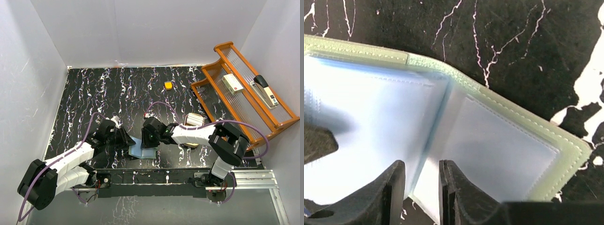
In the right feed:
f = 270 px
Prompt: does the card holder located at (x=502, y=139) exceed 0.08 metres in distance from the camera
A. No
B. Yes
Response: B

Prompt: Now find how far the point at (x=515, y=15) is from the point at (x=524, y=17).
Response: 0.004 metres

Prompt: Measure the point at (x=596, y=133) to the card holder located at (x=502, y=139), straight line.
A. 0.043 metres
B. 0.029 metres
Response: A

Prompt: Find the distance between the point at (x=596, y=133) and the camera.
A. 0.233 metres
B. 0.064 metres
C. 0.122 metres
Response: C

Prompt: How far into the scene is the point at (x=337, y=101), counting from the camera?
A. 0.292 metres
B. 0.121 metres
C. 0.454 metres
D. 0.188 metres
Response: B

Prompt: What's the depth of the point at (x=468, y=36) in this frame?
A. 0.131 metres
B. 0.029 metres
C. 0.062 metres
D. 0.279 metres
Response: A

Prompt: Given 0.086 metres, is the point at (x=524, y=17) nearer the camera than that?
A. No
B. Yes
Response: A

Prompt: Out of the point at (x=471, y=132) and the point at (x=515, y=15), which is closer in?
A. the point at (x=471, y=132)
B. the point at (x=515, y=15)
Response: B

